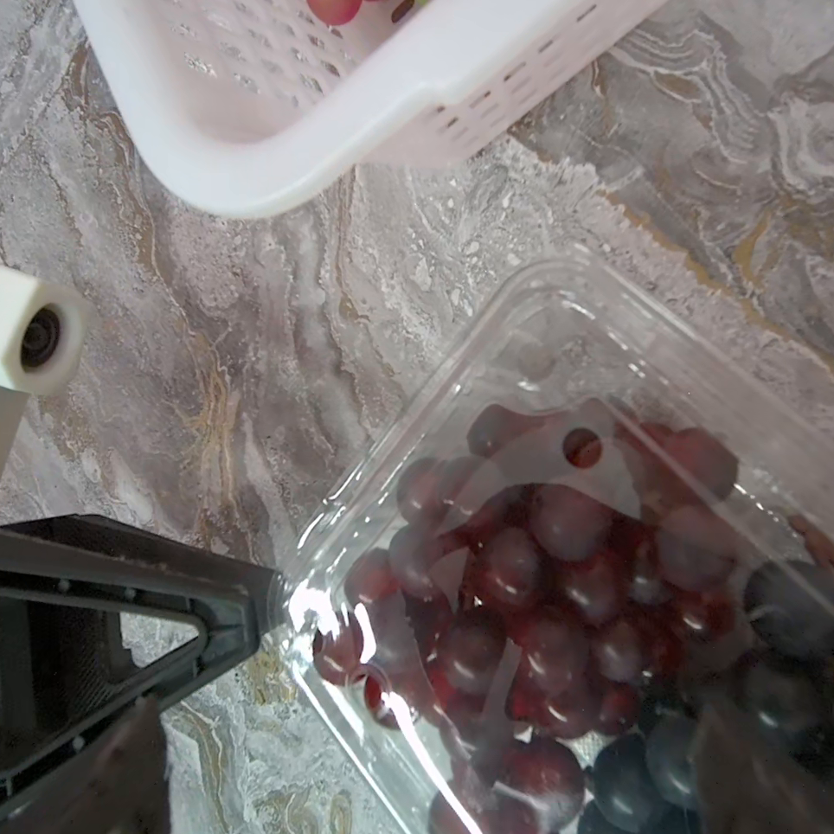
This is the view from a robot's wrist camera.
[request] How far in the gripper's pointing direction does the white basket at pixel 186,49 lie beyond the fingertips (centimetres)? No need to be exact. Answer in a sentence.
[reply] Counting only the direction the gripper points, the white basket at pixel 186,49 is ahead of the jaw tips by 10 centimetres.
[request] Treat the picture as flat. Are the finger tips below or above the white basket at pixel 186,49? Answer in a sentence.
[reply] The finger tips appear below the white basket at pixel 186,49 in the picture.
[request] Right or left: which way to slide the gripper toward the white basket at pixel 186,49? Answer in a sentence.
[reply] Horizontally, the white basket at pixel 186,49 is offset from the gripper to the left.
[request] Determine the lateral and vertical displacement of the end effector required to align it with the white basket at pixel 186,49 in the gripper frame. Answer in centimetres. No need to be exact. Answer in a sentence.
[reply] To line the gripper up with the white basket at pixel 186,49 in its own frame, it should move 6 centimetres left and 10 centimetres up.
